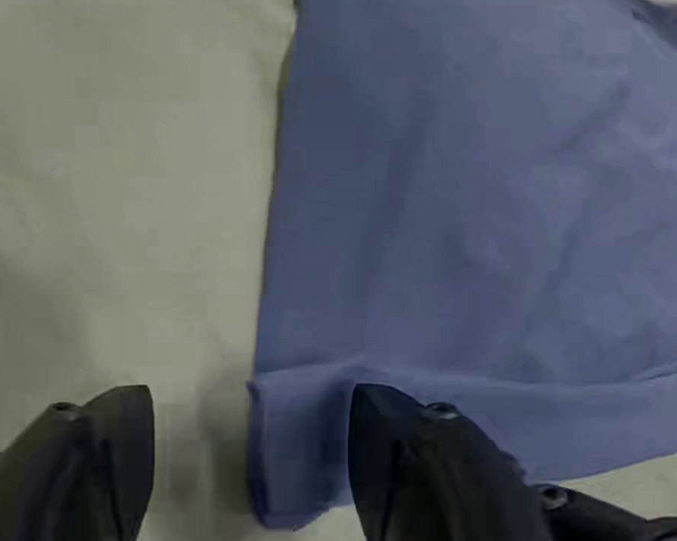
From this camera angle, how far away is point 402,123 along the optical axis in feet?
0.606

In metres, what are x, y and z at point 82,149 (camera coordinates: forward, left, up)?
(0.134, 0.094, 0.043)

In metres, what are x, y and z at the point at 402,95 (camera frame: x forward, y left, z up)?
(0.191, -0.032, 0.080)

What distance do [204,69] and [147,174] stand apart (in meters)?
0.056

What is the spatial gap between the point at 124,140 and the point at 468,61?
0.185m

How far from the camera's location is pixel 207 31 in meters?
0.168

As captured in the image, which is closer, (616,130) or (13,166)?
(13,166)

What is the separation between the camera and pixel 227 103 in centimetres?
16.0

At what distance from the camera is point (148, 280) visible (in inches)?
5.24

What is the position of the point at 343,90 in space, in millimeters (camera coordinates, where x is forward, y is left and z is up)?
(181, -4, 80)

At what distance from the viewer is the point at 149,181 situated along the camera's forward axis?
0.461ft

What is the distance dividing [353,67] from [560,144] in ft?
0.420

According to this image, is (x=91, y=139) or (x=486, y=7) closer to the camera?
(x=91, y=139)

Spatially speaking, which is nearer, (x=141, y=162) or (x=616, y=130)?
(x=141, y=162)

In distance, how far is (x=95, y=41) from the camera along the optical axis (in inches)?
5.81

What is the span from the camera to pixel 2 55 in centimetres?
13.0

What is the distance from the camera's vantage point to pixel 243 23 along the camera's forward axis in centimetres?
17.6

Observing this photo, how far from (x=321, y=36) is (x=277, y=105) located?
52 mm

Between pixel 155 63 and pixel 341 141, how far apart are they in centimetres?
8.6

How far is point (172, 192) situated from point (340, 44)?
0.113m

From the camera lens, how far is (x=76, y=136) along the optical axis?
0.442 ft
